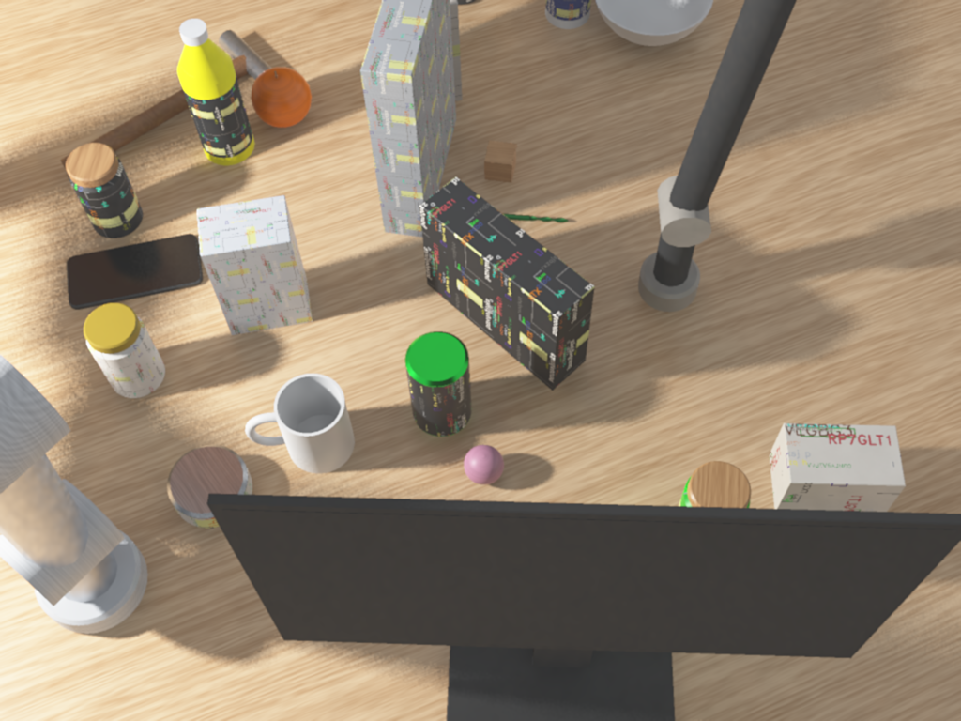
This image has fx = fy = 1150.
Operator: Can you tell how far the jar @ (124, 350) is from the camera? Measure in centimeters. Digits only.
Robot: 122
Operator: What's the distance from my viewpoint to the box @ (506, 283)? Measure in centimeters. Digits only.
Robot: 121
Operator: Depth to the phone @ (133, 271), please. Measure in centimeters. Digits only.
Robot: 138
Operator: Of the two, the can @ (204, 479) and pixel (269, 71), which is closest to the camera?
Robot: can @ (204, 479)
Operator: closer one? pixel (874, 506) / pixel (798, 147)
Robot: pixel (874, 506)
